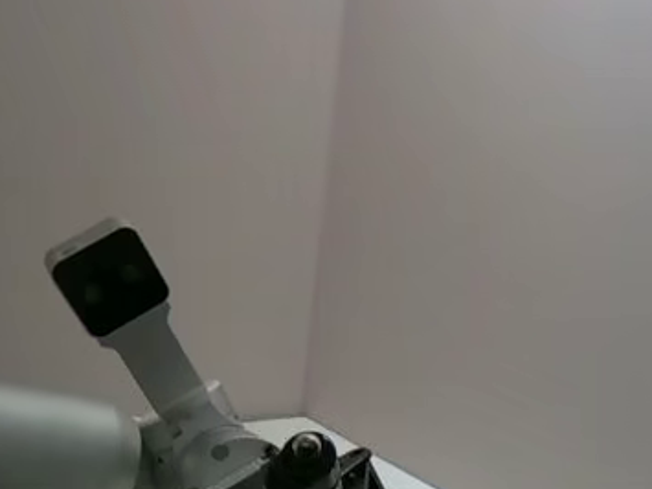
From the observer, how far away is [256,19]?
0.93 meters

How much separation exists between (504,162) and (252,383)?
0.47 metres

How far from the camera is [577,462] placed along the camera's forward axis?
671 millimetres

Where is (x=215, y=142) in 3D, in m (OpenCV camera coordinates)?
(-0.136, -0.124, 0.918)

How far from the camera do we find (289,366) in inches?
40.71

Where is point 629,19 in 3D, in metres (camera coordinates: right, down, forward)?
(0.267, -0.197, 0.652)

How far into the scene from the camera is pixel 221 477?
1.111 feet

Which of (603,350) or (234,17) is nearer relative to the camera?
(603,350)

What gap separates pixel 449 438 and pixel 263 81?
0.50 m

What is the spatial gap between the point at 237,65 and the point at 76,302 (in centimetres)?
65.3

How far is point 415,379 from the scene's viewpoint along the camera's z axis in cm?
86.3

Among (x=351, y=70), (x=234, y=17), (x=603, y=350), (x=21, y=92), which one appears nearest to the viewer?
(x=603, y=350)

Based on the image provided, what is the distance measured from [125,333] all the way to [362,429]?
0.67 m

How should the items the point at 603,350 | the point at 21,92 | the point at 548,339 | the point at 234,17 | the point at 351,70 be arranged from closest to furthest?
the point at 603,350 → the point at 548,339 → the point at 21,92 → the point at 234,17 → the point at 351,70

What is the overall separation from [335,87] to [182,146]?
9.27 inches

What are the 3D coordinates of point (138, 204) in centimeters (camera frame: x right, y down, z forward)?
(-22.2, -4.5, 87.4)

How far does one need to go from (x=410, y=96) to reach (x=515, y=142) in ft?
0.58

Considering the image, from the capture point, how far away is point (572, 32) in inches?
27.61

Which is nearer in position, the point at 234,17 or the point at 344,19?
the point at 234,17

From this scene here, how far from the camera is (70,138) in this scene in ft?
2.69

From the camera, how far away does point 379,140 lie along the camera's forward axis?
93.4 cm

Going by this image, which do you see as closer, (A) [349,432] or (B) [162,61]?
(B) [162,61]

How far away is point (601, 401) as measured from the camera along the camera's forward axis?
65.5 cm
